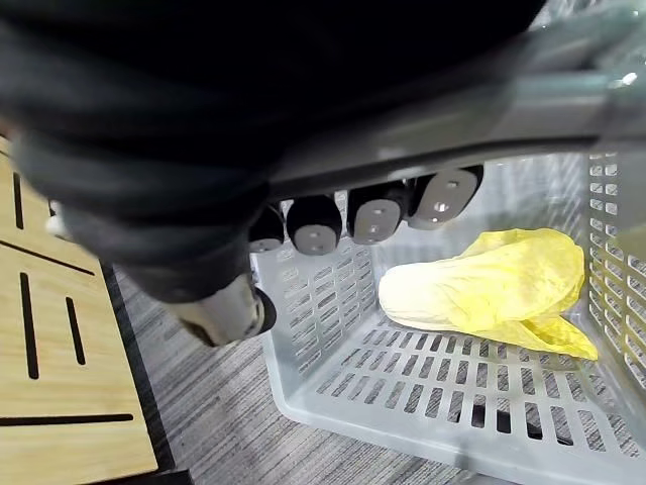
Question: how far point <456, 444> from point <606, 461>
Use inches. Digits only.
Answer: 3.0

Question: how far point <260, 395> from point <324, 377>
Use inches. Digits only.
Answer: 20.4

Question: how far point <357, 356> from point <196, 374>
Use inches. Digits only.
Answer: 25.6

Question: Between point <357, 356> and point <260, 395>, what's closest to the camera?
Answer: point <357, 356>

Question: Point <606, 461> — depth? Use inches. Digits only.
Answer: 6.4

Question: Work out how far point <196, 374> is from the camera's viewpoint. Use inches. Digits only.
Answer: 31.4

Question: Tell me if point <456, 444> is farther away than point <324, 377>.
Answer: no

